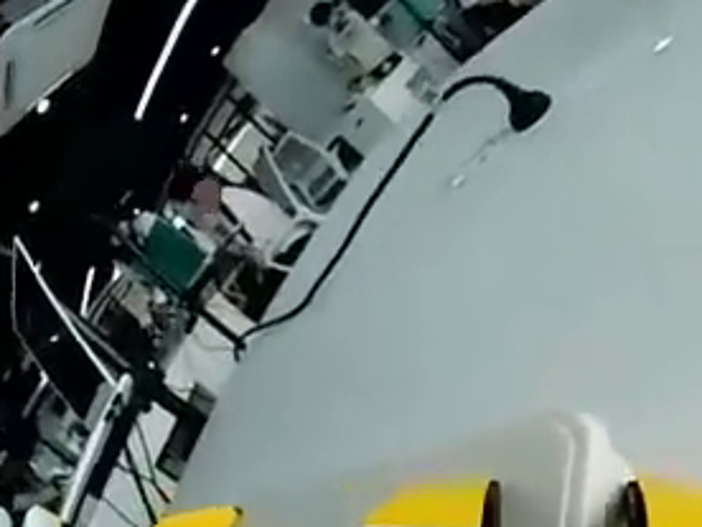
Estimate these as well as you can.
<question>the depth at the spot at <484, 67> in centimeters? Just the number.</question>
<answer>77.5</answer>
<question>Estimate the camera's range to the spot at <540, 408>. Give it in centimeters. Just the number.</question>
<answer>18.3</answer>
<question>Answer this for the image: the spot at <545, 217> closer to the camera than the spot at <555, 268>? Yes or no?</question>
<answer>no</answer>
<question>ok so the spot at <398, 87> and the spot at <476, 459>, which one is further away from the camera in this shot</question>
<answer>spot at <398, 87></answer>
